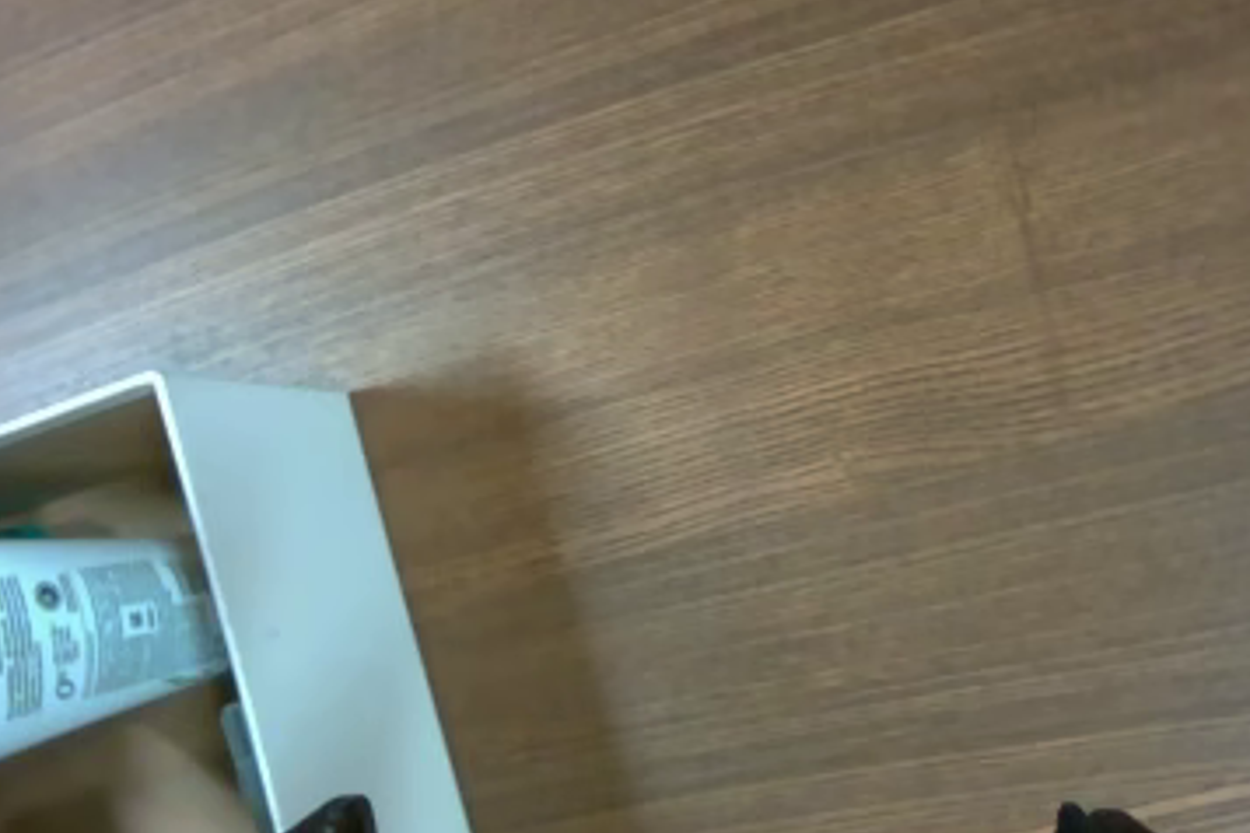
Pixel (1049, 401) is 0.0 centimeters above the table.
